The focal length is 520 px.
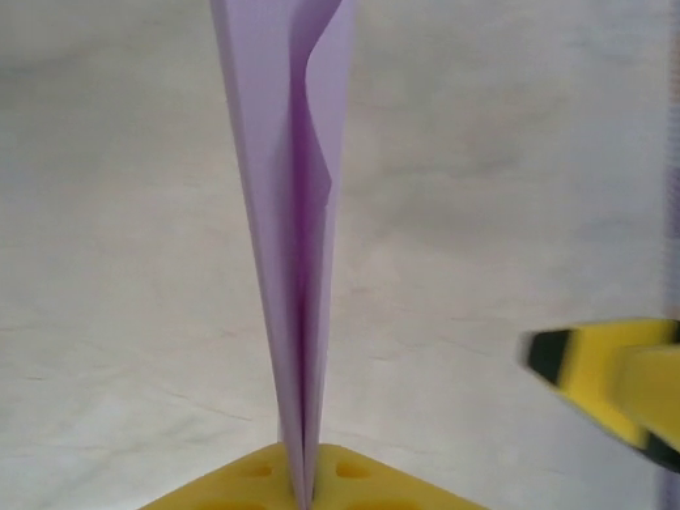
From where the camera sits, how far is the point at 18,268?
208 millimetres

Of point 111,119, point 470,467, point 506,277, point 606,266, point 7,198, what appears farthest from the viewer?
point 606,266

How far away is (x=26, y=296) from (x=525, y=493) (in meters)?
0.42

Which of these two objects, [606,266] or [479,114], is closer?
[479,114]

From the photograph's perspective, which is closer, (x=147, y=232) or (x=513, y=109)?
(x=147, y=232)

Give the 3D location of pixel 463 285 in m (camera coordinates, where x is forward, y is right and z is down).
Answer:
(0.395, 0.093, 0.024)

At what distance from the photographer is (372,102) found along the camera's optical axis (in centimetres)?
33.9

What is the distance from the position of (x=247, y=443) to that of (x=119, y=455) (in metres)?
0.07

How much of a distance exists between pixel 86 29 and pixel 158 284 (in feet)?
0.40

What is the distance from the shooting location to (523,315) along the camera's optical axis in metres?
0.45

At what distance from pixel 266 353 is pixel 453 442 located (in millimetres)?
184

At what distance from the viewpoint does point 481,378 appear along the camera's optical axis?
0.41 meters

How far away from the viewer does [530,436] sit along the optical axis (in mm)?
453

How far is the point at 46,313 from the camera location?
0.21 metres

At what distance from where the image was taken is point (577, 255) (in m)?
0.50

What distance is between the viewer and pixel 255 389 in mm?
279

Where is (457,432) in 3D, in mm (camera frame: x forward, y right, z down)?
(389, 88, 134)

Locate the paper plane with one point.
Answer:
(296, 225)
